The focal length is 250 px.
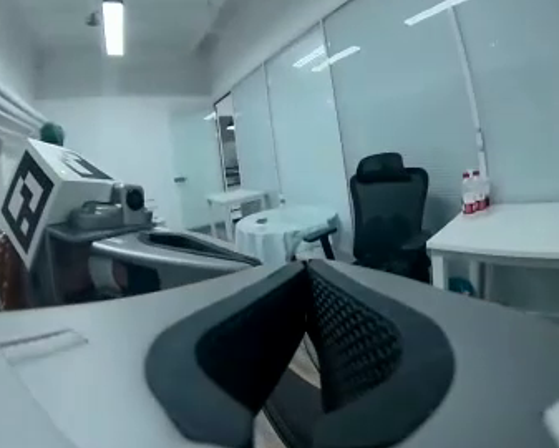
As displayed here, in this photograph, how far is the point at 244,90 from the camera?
11.824ft

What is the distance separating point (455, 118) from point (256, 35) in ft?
9.803

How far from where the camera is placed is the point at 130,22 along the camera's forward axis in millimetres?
2960

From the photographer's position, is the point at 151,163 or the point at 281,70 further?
the point at 151,163

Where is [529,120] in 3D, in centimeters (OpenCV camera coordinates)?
(144.3, -48.8, 93.7)

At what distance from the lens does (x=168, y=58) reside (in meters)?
4.139

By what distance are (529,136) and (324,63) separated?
196.2cm

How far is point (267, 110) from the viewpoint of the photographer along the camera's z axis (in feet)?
10.502

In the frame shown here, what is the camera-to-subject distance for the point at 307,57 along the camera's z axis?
230.9cm

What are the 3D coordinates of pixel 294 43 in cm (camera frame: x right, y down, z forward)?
(12.5, -206.5, 240.3)

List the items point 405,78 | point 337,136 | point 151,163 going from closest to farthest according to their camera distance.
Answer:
point 405,78
point 337,136
point 151,163

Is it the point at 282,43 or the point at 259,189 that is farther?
the point at 259,189

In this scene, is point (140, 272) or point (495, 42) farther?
point (495, 42)

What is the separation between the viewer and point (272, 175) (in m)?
3.526

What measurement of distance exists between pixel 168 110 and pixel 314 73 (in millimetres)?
3400

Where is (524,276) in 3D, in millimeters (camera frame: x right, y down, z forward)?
(1474, 447, 1187)

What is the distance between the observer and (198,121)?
4772 mm

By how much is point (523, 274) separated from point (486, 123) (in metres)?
0.998

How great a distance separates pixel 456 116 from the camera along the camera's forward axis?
1.315 m

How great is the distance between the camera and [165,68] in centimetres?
416.6

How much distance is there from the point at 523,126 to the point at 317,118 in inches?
75.77

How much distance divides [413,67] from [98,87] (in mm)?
5113

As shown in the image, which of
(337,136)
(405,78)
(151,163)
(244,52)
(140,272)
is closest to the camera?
(140,272)
